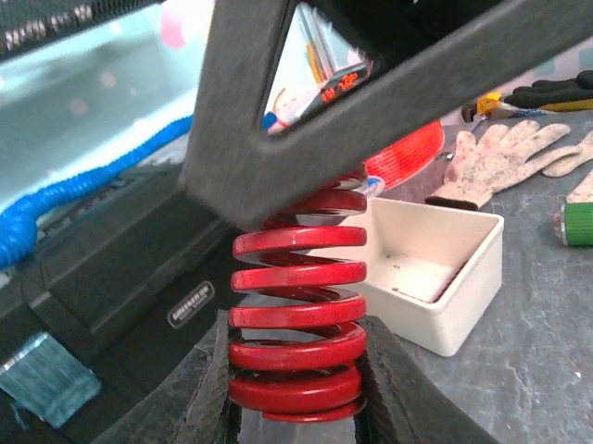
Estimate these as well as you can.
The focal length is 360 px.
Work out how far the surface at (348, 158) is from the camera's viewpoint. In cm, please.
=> 6.9
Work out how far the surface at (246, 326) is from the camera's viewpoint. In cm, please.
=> 8.1
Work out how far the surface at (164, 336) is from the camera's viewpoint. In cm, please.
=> 39.2
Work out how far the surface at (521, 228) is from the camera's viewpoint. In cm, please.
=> 38.2
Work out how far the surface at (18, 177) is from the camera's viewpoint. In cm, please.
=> 45.3
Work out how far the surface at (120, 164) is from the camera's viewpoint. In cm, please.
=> 50.5
